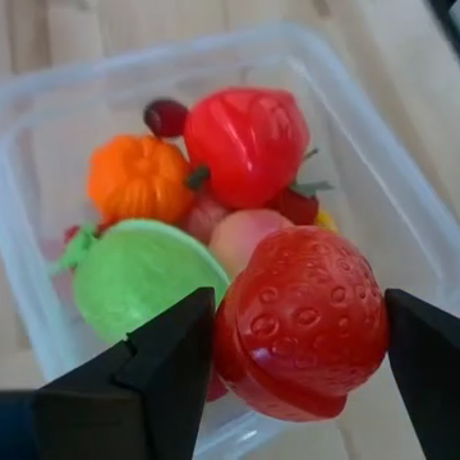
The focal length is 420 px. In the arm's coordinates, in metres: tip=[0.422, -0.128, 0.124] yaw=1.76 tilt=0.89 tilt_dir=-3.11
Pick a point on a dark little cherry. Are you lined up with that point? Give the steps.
Dark little cherry: at (164, 113)
Going straight down, the gripper lands at: (298, 306)
Gap right in the image ≈ -0.048 m
Gap up in the image ≈ 0.115 m
Image right, in the arm's axes = (cos(yaw), sin(yaw)) = (cos(1.76), sin(1.76)) = (-0.188, 0.982)
Image up, in the arm's axes = (-sin(yaw), cos(yaw)) = (-0.982, -0.188)
Move = gap right × image right + gap up × image up = -0.048 × (-0.188, 0.982) + 0.115 × (-0.982, -0.188) = (-0.104, -0.069) m
New position = tip + move = (0.422, -0.128) + (-0.104, -0.069) = (0.318, -0.197) m
Distance to move = √((-0.104)² + (-0.069)²) = 0.125 m
Lined up (within 0.02 m)? 0.125 ≥ 0.02, so no
